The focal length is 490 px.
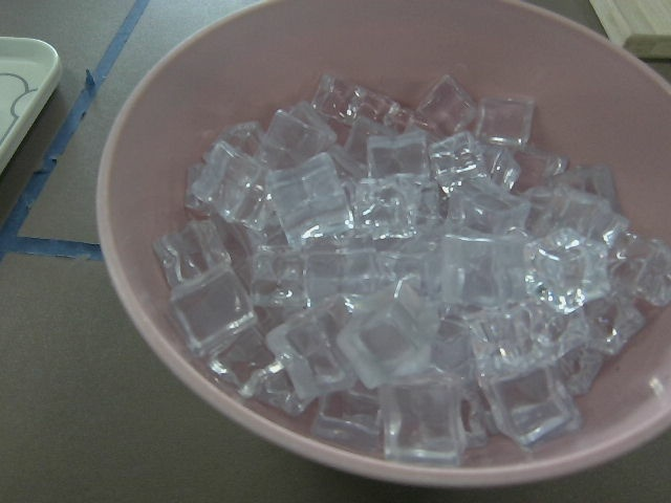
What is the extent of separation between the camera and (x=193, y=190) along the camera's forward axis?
0.18 meters

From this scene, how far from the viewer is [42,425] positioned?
7.87 inches

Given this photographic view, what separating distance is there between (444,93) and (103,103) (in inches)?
8.43

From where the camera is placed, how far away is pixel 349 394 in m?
0.16

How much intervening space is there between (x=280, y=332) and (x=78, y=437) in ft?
0.36

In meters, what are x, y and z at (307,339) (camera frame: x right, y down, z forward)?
(-0.009, 0.027, 0.153)

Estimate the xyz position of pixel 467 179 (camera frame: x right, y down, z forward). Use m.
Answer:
(0.053, -0.030, 0.199)

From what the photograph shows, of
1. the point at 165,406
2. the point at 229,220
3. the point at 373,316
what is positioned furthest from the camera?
the point at 165,406

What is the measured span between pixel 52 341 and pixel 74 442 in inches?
1.94

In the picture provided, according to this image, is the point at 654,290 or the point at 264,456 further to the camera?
the point at 264,456

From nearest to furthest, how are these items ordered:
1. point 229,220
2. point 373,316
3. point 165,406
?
point 373,316, point 229,220, point 165,406

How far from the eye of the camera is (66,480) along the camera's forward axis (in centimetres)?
18.9

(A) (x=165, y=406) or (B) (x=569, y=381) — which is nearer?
(B) (x=569, y=381)

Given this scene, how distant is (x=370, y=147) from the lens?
20.6 cm

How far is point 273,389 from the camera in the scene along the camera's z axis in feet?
0.52

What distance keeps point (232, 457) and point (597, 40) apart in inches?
8.73

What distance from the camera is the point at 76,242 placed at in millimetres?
250

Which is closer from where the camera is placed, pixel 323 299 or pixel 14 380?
pixel 323 299

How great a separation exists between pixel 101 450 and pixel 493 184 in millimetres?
190

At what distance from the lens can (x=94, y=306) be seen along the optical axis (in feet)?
0.76

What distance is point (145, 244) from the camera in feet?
0.52

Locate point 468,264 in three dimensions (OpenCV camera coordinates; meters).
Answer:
(0.044, 0.003, 0.163)

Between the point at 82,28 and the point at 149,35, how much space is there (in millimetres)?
51
